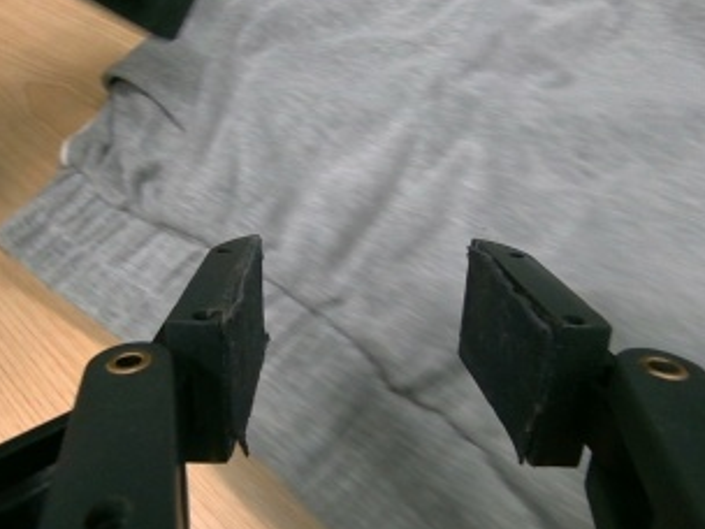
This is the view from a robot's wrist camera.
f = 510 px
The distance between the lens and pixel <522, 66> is 23 cm.
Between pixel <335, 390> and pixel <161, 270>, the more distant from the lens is pixel <161, 270>.
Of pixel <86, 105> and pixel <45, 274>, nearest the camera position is pixel <45, 274>.
